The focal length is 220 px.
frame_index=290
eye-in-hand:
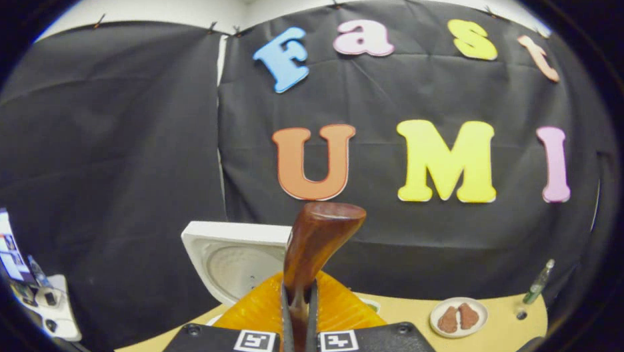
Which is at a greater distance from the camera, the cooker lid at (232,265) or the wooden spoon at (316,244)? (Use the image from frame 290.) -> cooker lid
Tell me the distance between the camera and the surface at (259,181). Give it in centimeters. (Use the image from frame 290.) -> 89.1
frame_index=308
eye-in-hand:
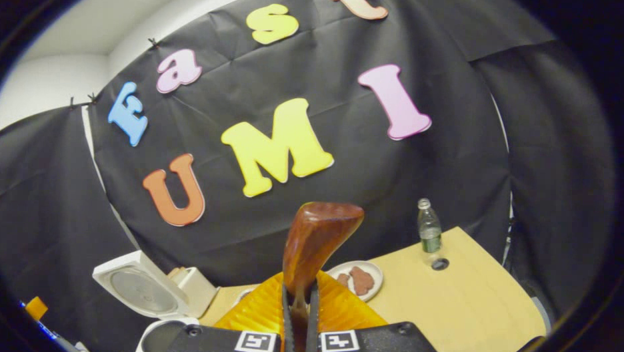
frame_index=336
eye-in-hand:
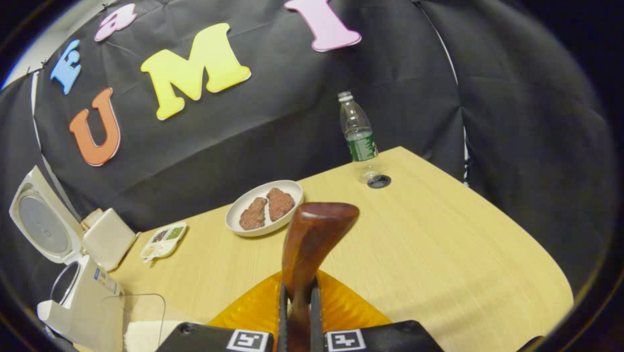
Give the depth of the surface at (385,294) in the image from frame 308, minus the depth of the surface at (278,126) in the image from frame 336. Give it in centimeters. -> -17.7
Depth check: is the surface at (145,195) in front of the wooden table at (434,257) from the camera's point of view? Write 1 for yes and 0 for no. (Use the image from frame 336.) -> 0
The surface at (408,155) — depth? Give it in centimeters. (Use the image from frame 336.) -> 54.4
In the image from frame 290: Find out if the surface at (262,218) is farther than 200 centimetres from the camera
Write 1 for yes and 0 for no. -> 0
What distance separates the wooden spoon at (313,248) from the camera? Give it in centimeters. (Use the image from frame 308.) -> 9.6
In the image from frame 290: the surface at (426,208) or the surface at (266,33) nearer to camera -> surface at (426,208)
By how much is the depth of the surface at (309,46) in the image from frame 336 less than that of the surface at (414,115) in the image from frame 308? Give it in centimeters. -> 11.9
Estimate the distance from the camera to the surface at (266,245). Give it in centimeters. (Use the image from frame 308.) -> 80.2
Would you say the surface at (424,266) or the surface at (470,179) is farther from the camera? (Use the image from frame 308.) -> surface at (470,179)
